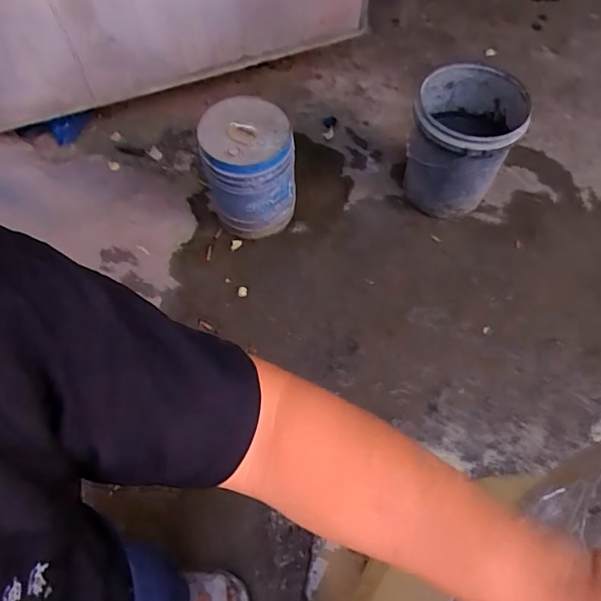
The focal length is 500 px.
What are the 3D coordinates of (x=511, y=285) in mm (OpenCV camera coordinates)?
(683, -49, 1607)

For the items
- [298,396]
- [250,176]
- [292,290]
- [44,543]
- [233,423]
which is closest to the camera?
[44,543]

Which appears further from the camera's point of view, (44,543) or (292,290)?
(292,290)

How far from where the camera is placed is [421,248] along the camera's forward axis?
1678 millimetres

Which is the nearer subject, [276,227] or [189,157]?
[276,227]

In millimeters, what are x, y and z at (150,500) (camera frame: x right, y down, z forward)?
(-384, 514, 1272)

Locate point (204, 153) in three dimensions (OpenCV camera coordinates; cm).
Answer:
(-25.6, -39.4, 132.7)

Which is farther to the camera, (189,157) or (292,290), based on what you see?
(189,157)

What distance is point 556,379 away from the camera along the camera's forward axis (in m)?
1.45

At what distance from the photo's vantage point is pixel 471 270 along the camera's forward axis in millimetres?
1639

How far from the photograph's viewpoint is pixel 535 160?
1880mm

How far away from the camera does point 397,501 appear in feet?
0.95

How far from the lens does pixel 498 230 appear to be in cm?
171.6

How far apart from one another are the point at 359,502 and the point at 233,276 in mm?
1350

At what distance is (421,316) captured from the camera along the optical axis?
1541 mm

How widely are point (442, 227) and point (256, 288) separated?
68.9 centimetres

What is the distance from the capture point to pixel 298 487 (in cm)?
31.1

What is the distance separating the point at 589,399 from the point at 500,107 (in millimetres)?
934

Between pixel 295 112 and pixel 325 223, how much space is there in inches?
19.66

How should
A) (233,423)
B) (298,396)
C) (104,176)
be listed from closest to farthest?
(233,423)
(298,396)
(104,176)

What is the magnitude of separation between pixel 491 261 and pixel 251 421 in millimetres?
1514

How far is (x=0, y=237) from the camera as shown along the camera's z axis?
23.2cm

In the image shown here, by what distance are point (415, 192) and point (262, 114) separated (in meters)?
0.58
